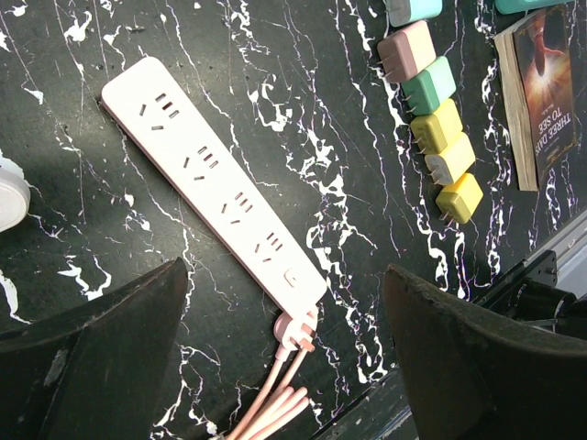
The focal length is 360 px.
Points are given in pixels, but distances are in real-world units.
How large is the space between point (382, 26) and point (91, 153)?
28.0cm

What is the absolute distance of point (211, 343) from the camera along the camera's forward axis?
305 mm

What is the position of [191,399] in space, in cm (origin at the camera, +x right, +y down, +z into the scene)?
(-8.1, 15.1, 30.4)

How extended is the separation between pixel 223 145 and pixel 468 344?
0.692ft

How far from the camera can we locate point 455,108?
1.207 feet

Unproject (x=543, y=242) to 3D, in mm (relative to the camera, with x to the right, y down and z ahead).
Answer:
(403, 31, 558)

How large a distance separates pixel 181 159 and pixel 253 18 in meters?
0.130

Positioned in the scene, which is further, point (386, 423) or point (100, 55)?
point (386, 423)

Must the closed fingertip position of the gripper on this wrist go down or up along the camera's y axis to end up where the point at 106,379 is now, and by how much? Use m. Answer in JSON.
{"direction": "down", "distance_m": 0.019}

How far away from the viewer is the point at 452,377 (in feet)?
0.282

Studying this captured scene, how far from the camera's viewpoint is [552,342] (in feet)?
0.223

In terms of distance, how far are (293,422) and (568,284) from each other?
56.2 centimetres

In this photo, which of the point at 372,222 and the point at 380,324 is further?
the point at 380,324

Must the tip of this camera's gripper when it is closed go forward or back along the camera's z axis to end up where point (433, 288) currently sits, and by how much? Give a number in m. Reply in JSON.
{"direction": "back", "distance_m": 0.038}

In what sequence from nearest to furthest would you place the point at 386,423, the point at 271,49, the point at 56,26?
the point at 56,26, the point at 271,49, the point at 386,423

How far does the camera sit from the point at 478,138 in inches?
17.12

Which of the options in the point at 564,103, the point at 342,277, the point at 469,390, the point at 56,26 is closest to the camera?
the point at 469,390

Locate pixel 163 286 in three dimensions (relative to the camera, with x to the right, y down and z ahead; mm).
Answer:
(-42, 22, 123)

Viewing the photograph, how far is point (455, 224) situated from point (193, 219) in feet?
1.059

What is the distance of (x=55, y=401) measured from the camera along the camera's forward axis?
2.61 inches

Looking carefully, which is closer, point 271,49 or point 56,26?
point 56,26

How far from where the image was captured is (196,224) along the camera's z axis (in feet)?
0.924

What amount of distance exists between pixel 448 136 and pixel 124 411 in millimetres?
371

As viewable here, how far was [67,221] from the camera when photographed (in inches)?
9.35

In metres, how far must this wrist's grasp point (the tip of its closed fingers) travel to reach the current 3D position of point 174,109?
0.144

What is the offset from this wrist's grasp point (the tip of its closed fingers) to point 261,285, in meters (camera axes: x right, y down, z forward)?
(-0.018, 0.032, 0.143)

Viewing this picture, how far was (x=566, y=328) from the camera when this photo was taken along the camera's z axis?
451 mm
